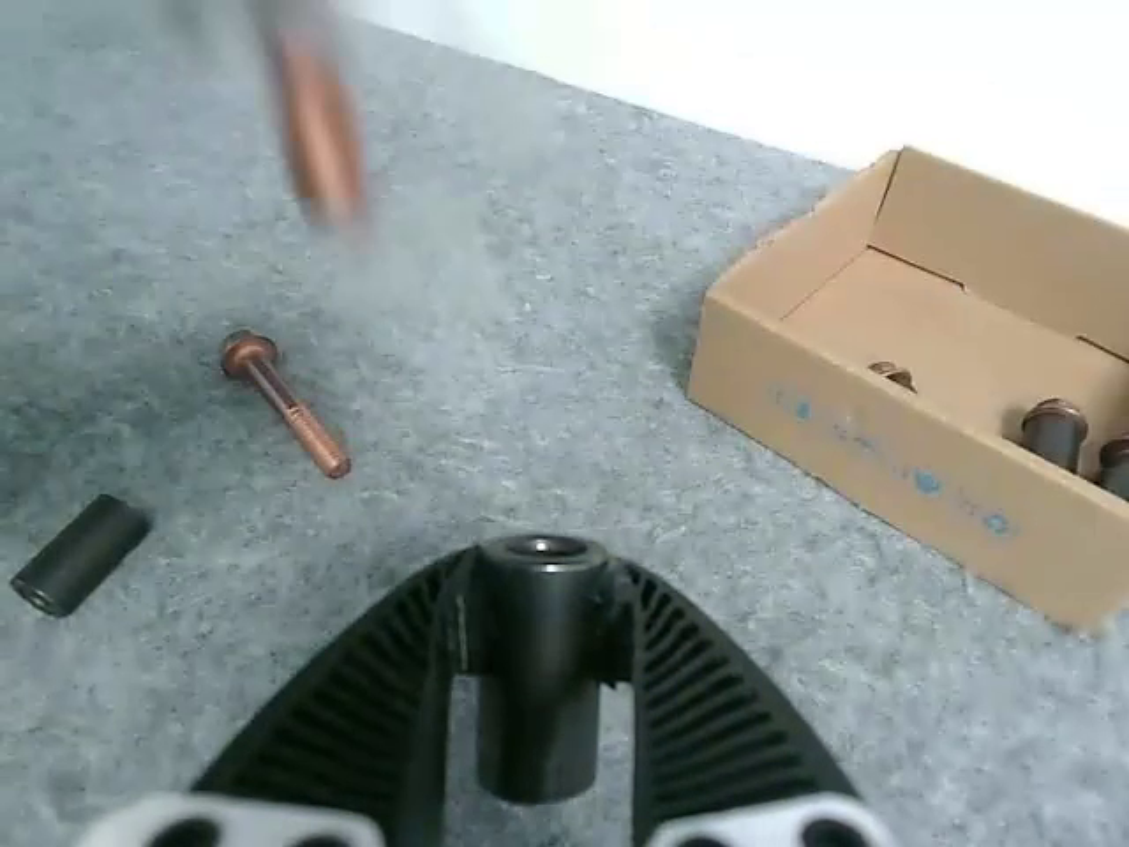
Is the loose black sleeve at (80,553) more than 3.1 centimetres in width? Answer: No.
